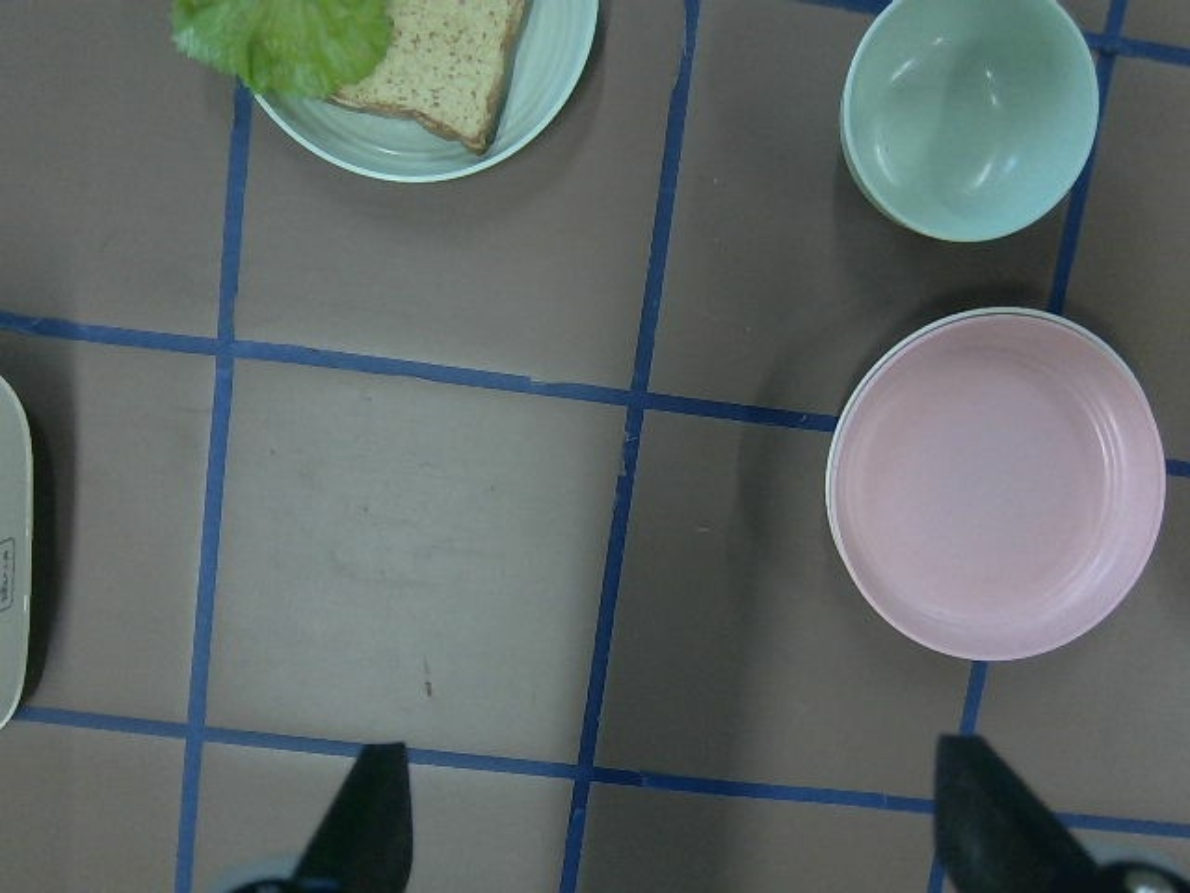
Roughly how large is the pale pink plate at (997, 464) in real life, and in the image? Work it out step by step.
Real size ≈ 20.8 cm
Edges: (921, 332), (1074, 638)
Size in the image = √((1074 - 921)² + (638 - 332)²) = 342 px
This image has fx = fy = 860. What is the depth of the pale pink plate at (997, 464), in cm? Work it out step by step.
Depth = focal length · real size / size in the image = 860 · 20.8 / 342 = 52.3 cm
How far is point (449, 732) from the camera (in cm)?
54.2
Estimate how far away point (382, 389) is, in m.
0.51
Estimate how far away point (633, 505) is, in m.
0.53
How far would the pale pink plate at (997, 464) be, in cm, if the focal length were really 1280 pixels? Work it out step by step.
Depth = focal length · real size / size in the image = 1280 · 20.8 / 342 = 77.8 cm
